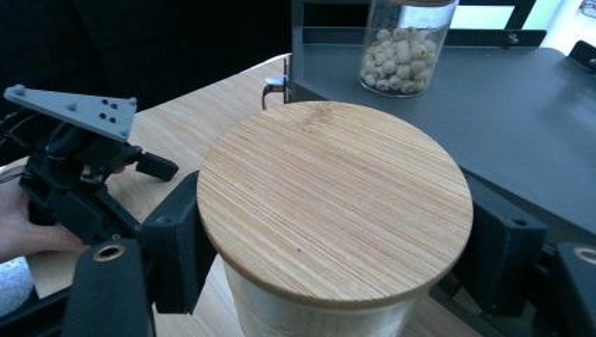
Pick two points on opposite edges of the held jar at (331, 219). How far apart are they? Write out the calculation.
Real size ~ 6.0 cm
Edges: (201, 219), (471, 219)
Apparent size = 471 - 201 = 270 px
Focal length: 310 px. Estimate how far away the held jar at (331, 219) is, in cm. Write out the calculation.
Depth = focal length * real size / apparent size = 310 * 6.0 / 270 = 6.9 cm
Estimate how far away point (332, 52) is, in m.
0.315
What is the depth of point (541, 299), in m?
0.065
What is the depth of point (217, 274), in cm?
24.1
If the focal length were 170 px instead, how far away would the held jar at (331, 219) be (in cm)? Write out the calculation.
Depth = focal length * real size / apparent size = 170 * 6.0 / 270 = 3.8 cm
